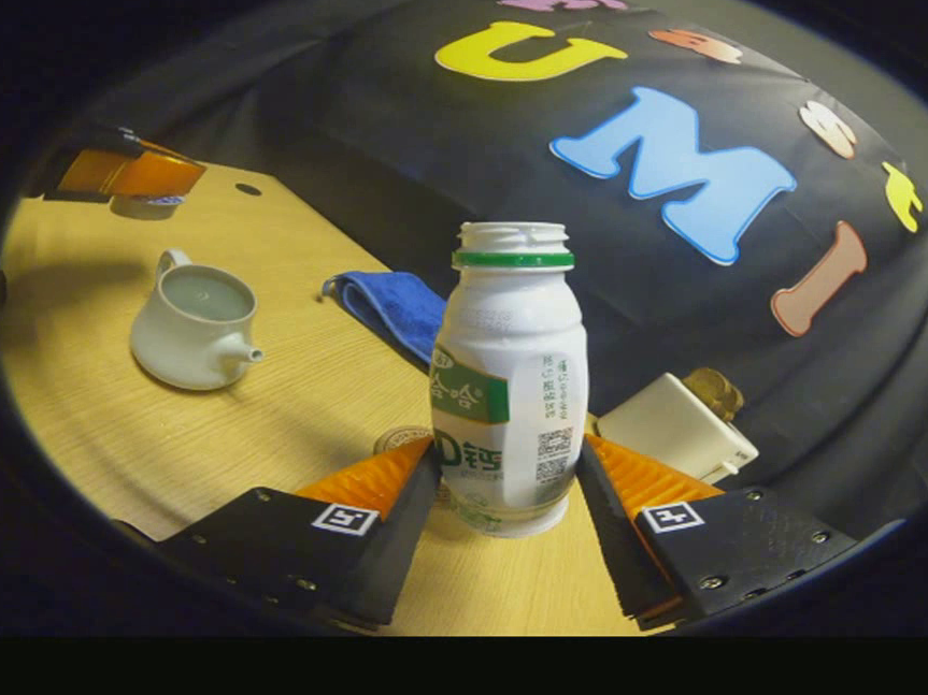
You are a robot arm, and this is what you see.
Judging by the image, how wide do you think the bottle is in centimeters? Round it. About 5 cm, judging by the image.
